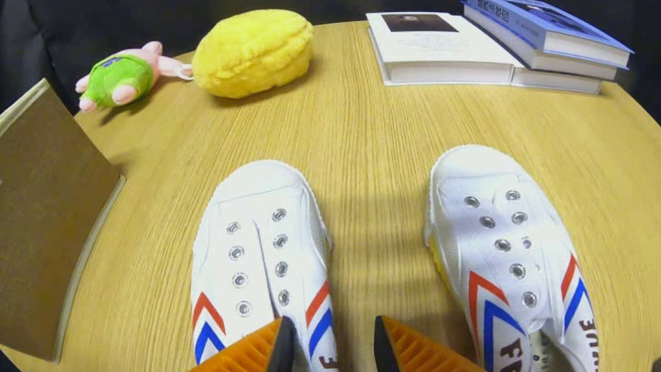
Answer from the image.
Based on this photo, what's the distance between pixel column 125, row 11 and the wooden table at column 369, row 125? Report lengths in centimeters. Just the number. 82.1
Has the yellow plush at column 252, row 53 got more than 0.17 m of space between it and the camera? Yes.
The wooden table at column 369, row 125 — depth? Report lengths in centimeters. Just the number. 28.8
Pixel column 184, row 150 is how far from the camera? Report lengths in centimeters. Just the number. 31.8
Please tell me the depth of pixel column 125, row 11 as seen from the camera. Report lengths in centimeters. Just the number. 54.2
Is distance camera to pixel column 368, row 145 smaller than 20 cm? No.
